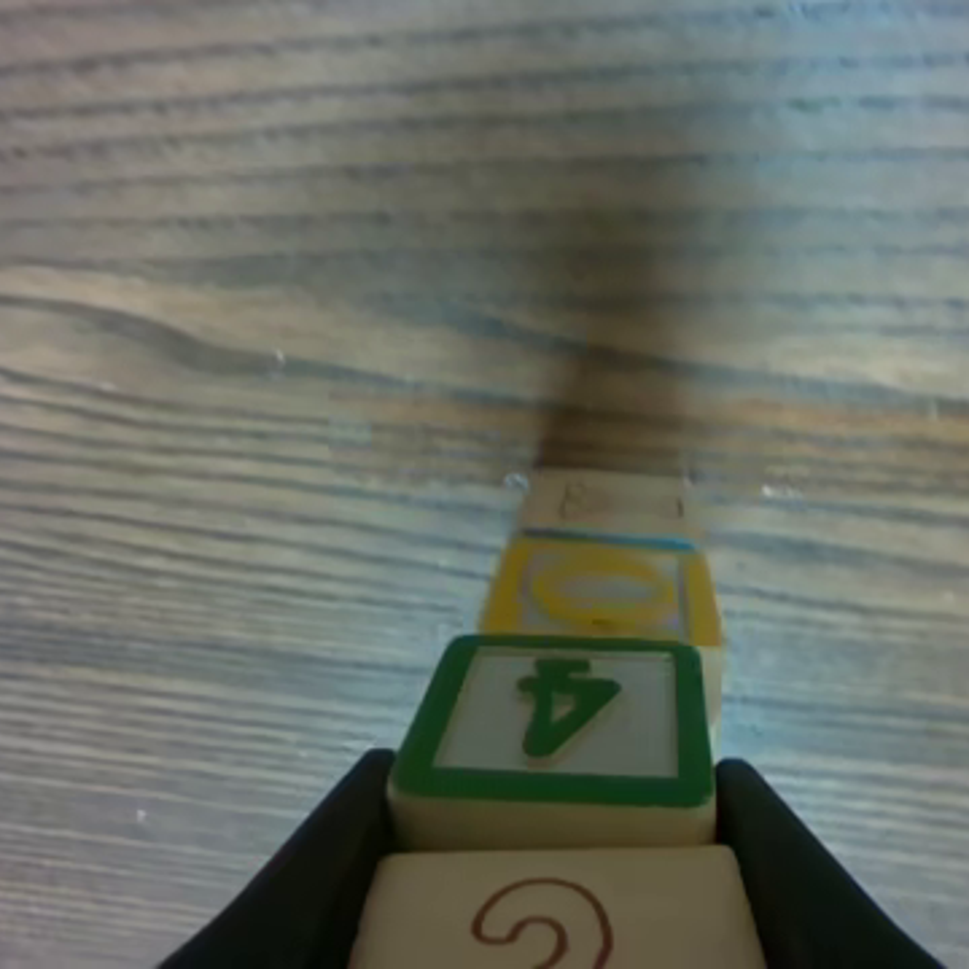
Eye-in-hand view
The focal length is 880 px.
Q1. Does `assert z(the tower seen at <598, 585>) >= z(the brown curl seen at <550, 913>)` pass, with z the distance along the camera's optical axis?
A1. yes

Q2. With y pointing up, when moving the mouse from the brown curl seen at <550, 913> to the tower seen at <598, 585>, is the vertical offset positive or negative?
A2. positive

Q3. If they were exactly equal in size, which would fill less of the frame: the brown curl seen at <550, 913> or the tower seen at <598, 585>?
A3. the tower

